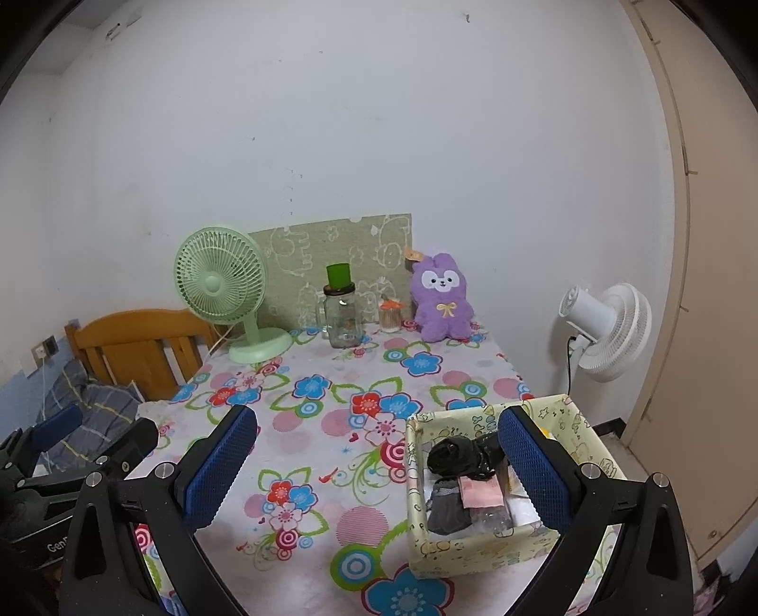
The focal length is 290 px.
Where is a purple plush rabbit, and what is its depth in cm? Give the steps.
Location: (438, 283)
Opposite edges: (416, 303), (466, 293)
Size in the image = √((466 − 416)² + (303 − 293)²) = 51 px
Actual size ≈ 12.2 cm
Depth = focal length × actual size / size in the image = 290 × 12.2 / 51 = 69.4 cm
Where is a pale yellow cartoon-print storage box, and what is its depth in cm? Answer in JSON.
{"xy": [480, 552], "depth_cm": 15.7}
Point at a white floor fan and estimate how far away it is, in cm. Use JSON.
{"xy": [611, 326], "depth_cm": 58.8}
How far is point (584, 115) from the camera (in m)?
0.541
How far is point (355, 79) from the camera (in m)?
0.547
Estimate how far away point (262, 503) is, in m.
0.295
